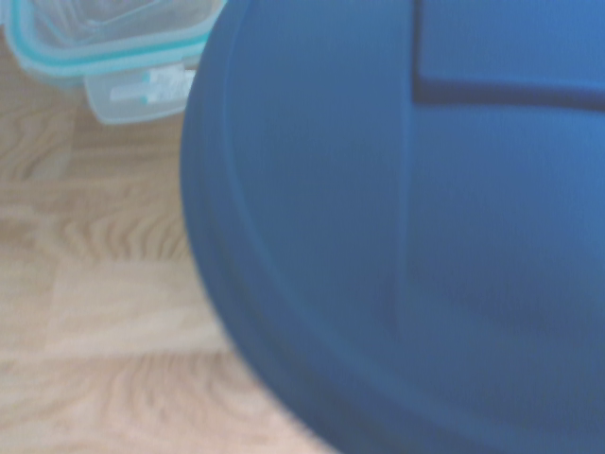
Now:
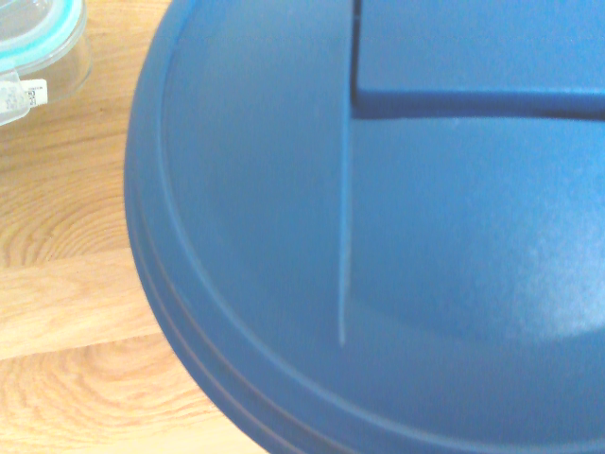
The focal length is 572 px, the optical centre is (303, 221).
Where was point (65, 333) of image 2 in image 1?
[197, 335]
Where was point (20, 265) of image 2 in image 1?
[155, 258]
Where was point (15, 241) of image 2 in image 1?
[152, 233]
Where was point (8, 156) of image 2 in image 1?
[149, 144]
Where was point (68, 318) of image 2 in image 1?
[201, 320]
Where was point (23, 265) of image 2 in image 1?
[158, 259]
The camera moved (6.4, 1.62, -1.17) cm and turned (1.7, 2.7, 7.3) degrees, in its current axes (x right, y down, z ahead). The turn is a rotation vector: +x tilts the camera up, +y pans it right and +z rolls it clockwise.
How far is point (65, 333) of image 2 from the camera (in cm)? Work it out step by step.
Match in image 1: (197, 335)
Lens distortion: small
Without the rotation = (197, 335) rotated by (-1.7, -2.7, -7.3) degrees = (185, 368)
Disparity in x = 185 - 65 = 120 px
Pixels from centre = 185 - 303 = -118 px
Depth = (focal length * move right - pixels from centre * move ahead) / disparity = (572 * 6.4 - (-118) * (-1.17)) / 120 = (3660.8 - 138.06) / 120 = 3522.74 / 120 = 29.4 cm
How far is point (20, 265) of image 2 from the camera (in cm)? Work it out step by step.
Match in image 1: (155, 258)
Lens distortion: small
Without the rotation = (155, 258) rotated by (-1.7, -2.7, -7.3) degrees = (133, 296)
Disparity in x = 133 - 20 = 113 px
Pixels from centre = 133 - 303 = -170 px
Depth = (focal length * move right - pixels from centre * move ahead) / disparity = (572 * 6.4 - (-170) * (-1.17)) / 113 = (3660.8 - 198.9) / 113 = 3461.9 / 113 = 30.6 cm
